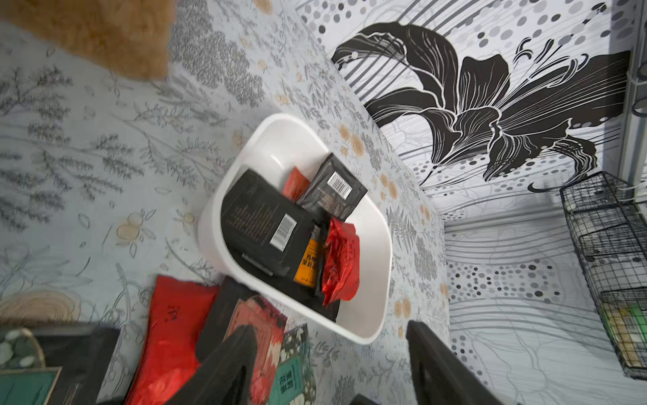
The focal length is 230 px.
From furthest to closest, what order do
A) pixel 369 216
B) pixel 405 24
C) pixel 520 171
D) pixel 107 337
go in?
pixel 520 171, pixel 405 24, pixel 369 216, pixel 107 337

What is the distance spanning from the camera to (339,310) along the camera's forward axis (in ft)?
1.067

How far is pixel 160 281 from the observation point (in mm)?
174

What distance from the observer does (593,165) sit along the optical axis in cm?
53.6

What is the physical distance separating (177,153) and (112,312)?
4.87 inches

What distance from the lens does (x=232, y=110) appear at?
0.842 ft

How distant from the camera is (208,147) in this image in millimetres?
228

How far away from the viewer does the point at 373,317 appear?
0.288m

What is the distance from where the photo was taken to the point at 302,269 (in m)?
0.250

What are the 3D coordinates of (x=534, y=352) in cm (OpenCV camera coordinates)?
(51.9, 34.6, 56.8)

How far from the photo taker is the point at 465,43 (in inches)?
15.53

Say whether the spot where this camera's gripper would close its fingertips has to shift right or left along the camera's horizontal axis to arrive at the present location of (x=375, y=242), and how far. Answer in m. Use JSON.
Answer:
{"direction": "right", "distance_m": 0.074}

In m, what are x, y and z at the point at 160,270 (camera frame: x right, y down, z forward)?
(-0.132, 0.050, 0.181)

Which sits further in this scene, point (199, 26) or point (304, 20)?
point (304, 20)

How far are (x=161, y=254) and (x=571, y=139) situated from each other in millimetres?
757

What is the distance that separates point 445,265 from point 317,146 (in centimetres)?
64.9

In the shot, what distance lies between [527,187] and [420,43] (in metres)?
0.498

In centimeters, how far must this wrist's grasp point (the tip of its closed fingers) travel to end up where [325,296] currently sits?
15.3

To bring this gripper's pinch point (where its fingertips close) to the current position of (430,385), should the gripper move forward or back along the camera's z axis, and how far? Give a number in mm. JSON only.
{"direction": "back", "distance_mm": 23}

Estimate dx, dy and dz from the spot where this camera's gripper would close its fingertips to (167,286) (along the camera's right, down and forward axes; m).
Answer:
(-0.122, 0.009, 0.079)

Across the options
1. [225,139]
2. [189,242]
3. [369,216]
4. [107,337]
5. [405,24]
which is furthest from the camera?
[405,24]

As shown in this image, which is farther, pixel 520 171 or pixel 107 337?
pixel 520 171

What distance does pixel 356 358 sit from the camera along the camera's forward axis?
32.8 centimetres

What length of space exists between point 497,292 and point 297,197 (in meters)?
0.703

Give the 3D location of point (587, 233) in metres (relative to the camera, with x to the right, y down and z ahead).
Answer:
(0.616, 0.064, 0.538)

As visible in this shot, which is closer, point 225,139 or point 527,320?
point 225,139

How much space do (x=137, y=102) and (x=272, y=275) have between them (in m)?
0.182
